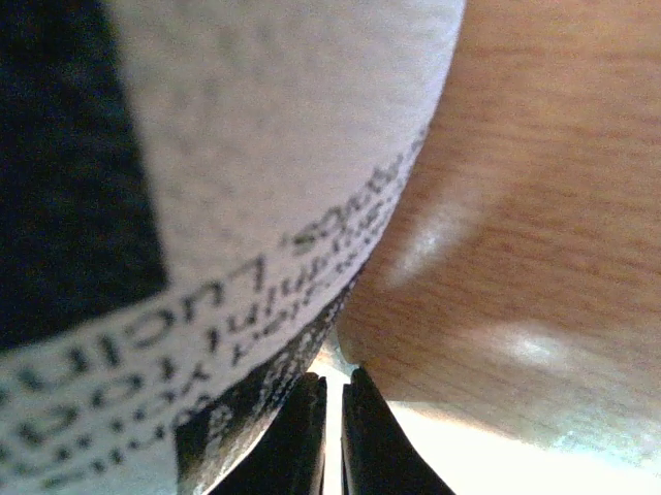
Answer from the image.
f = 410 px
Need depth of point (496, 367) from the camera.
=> roughly 6.8 centimetres
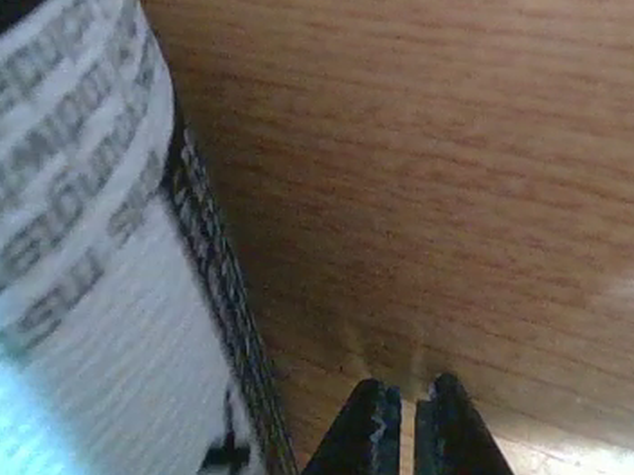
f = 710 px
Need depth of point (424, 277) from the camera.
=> roughly 8.6 centimetres
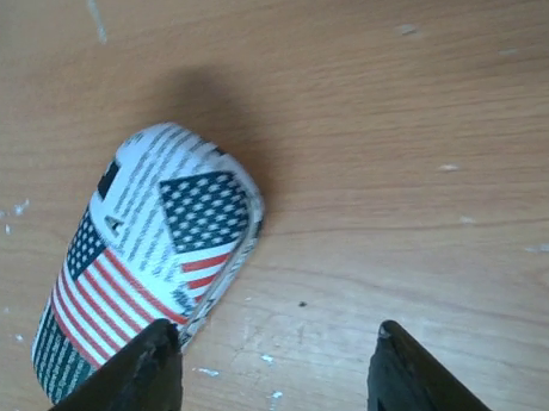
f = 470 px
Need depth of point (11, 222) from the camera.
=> roughly 25.7 centimetres
